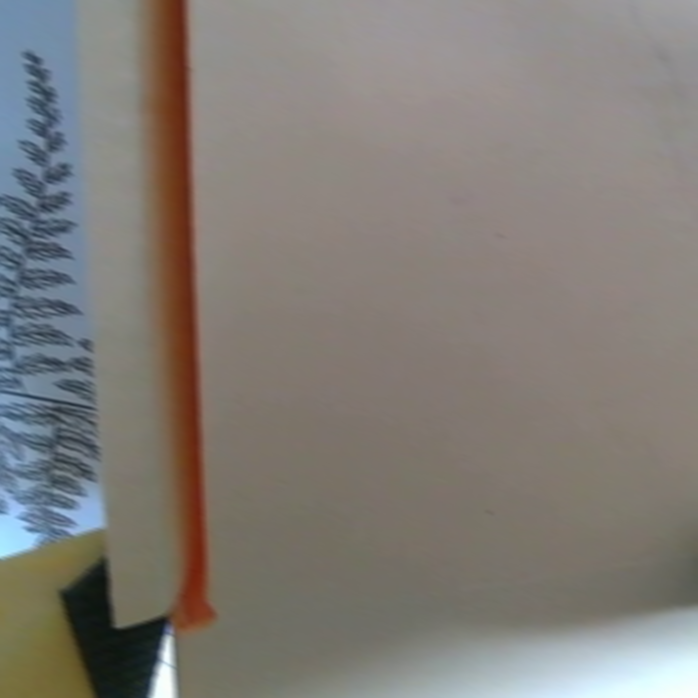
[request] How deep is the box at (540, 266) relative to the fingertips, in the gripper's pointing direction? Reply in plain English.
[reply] About 0.010 m.
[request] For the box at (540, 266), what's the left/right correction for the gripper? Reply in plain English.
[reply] 0.011 m to the right or so.
